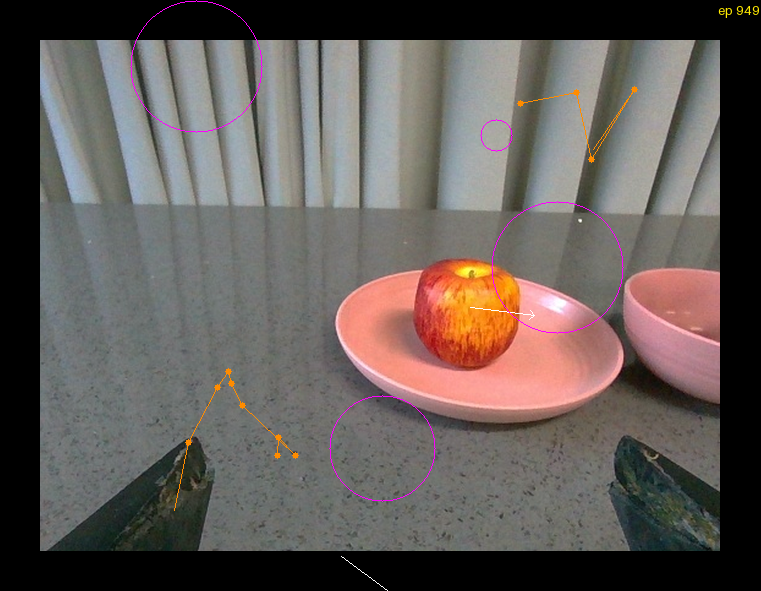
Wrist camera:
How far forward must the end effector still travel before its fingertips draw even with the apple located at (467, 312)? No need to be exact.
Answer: Roughly 0.19 m
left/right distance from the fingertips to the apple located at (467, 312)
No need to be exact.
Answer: 0.06 m to the right
